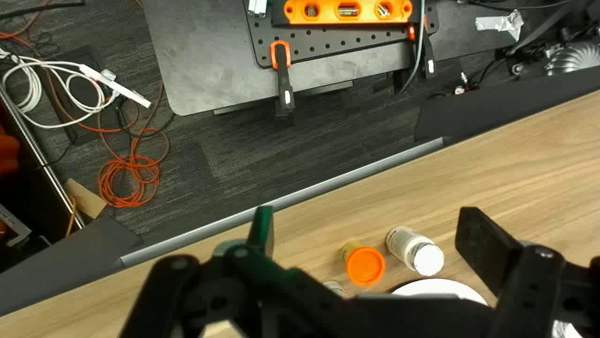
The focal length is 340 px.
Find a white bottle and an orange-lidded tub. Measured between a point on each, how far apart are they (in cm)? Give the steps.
White bottle: at (414, 251), depth: about 43.0 cm
Orange-lidded tub: at (365, 265), depth: about 44.7 cm
Difference across the image: about 6.2 cm
Depth difference = 44.7 - 43.0 = 1.7 cm
Total distance = sqrt(difference across the image^2 + depth difference^2) = sqrt(6.2^2 + 1.7^2) = 6.4 cm
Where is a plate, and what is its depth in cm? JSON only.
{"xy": [443, 287], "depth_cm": 49.6}
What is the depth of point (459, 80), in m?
1.644
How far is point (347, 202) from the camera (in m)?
0.490
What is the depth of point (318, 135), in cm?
158.4
